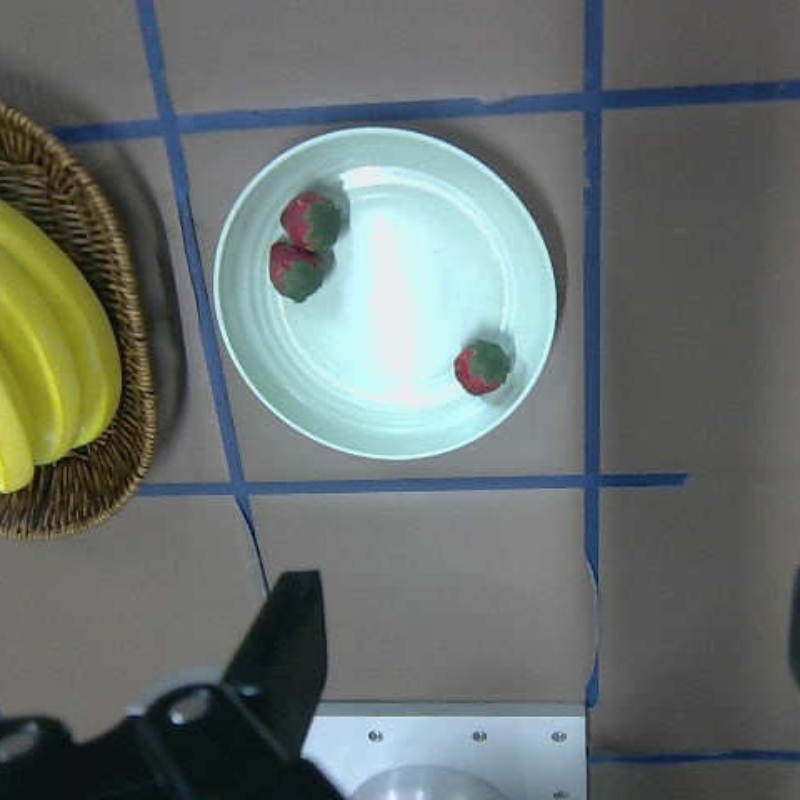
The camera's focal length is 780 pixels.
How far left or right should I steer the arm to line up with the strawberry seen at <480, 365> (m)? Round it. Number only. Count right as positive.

-0.03

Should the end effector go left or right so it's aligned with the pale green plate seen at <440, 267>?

left

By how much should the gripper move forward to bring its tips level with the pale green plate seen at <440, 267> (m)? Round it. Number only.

0.32

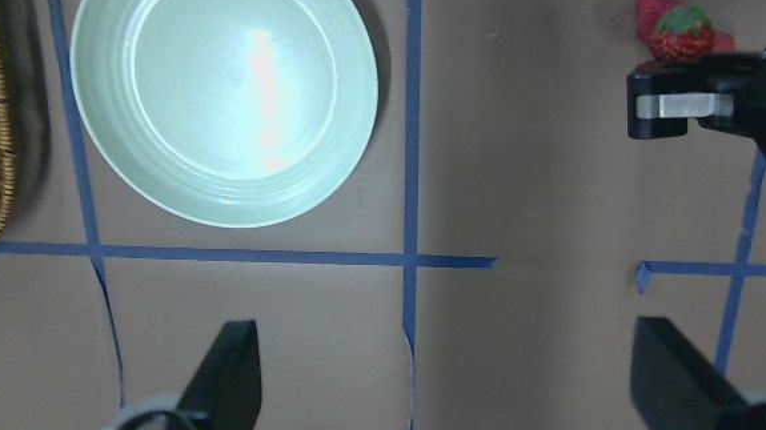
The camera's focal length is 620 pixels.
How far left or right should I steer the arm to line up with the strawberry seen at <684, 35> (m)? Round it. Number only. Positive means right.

0.15

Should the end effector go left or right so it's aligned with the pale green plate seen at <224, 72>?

left

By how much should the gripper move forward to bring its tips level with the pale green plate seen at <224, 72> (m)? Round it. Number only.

0.27

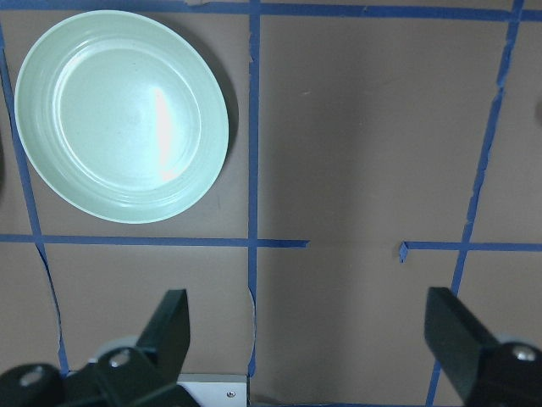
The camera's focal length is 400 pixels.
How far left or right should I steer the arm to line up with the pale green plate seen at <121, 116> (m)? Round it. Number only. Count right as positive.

-0.17

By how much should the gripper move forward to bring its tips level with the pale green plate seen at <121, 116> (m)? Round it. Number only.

0.24

